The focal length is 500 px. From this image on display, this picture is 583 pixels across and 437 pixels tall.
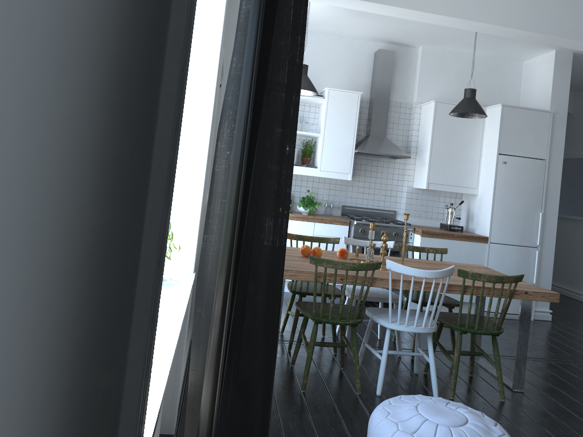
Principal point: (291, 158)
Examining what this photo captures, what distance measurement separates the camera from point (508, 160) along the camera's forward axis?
18.3 feet

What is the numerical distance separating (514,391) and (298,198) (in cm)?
325

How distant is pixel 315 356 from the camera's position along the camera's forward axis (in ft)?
12.1

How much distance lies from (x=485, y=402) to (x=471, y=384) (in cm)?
27

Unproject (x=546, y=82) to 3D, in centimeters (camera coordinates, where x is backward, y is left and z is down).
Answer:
(-589, -300, -90)

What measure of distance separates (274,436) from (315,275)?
0.92 metres

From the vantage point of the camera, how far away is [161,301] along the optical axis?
1.86 m

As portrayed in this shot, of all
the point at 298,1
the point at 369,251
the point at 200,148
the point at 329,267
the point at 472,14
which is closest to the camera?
the point at 298,1

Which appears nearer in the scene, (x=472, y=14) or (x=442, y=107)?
(x=472, y=14)

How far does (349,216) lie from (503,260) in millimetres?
1761

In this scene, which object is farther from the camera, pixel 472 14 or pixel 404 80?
pixel 404 80

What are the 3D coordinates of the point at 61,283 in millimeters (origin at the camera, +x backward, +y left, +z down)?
(-371, 170, 92)

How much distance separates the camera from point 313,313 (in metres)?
3.12

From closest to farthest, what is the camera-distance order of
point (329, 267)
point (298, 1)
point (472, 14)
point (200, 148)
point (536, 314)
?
point (298, 1) < point (200, 148) < point (329, 267) < point (472, 14) < point (536, 314)

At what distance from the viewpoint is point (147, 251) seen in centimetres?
76

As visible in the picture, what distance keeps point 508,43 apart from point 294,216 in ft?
10.4

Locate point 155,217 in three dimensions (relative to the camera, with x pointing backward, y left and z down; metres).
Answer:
(-0.76, 0.21, 0.09)

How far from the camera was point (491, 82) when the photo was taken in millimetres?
6349

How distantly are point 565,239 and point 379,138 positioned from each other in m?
3.78

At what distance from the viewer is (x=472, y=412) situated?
2.13 meters

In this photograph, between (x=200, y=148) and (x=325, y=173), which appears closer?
(x=200, y=148)

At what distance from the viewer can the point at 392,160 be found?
630 cm

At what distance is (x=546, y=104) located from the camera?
230 inches
